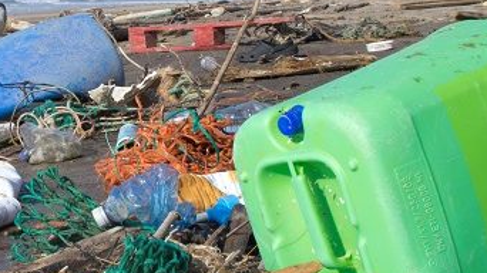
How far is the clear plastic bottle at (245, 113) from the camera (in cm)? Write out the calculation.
Edges: (224, 132), (270, 103)
Actual span ≈ 29.9 cm
Apparent span = √((270 - 224)² + (132 - 103)²) = 54 px
Focal length ≈ 1090 px
Depth = focal length × actual span / apparent span = 1090 × 29.9 / 54 = 603.5 cm
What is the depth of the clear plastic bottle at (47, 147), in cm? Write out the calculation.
Edges: (22, 144), (84, 147)
Actual span ≈ 35.4 cm
Apparent span = √((84 - 22)² + (147 - 144)²) = 62 px
Depth = focal length × actual span / apparent span = 1090 × 35.4 / 62 = 622.4 cm
